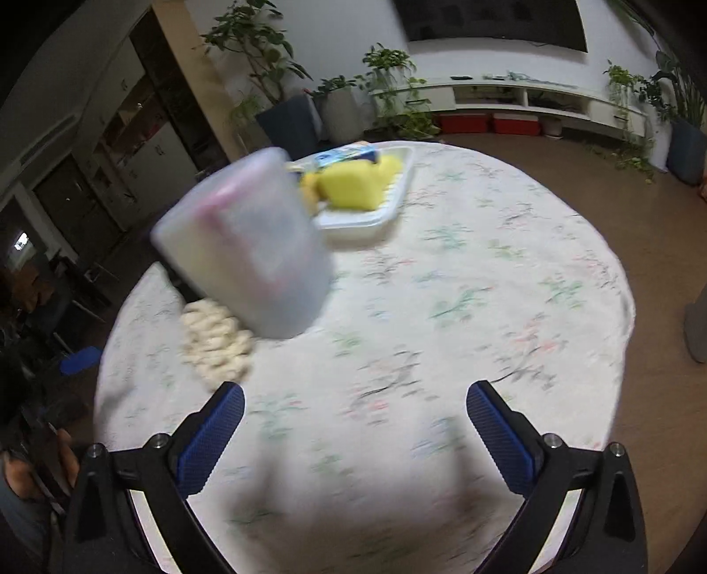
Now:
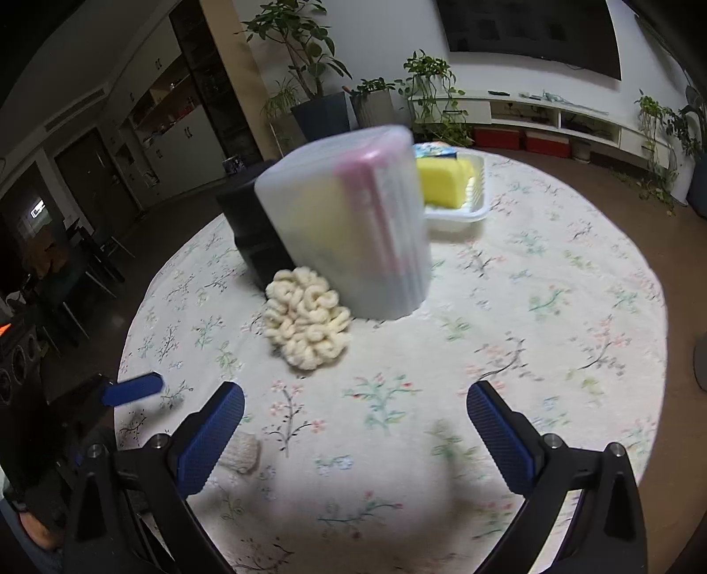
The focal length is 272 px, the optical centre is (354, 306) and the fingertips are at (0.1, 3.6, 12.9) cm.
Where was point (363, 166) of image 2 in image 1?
[211, 209]
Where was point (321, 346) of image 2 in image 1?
[224, 369]
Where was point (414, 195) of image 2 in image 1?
[283, 217]
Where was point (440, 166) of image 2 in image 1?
[349, 170]
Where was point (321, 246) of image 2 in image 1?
[209, 281]
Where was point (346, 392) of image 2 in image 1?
[249, 409]
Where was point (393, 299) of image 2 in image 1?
[281, 320]
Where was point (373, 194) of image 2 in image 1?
[224, 232]
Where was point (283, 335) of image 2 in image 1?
[193, 360]
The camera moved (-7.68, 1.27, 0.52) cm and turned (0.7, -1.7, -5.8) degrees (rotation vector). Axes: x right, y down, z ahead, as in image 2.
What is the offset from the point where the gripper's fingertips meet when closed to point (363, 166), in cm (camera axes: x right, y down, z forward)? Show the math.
In image 1: (211, 209)
Lens distortion: too large to triangulate
Depth by eye ~ 13.0 cm
Right of the camera ~ 0.5 cm
Down from the camera ~ -7.4 cm
From the fingertips = (right, down, depth) - fingertips = (0.5, -7.4, 13.0) - (0.1, 3.6, 12.9) = (0.4, -11.0, 0.1) cm
Between the fingers? no
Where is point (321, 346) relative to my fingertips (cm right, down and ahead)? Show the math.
In image 1: (224, 369)
Lens distortion: too large to triangulate
Depth by eye ~ 18.1 cm
Right of the camera = (x - centre x) * depth / focal length = (321 - 354) * 18.1 / 272 = -2.2 cm
Down from the camera = (y - centre y) * depth / focal length = (346 - 306) * 18.1 / 272 = 2.7 cm
From the fingertips = (right, down, depth) - fingertips = (-2.2, 2.7, 18.1) - (0.1, 3.6, 12.9) = (-2.3, -0.9, 5.2) cm
Between the fingers? no
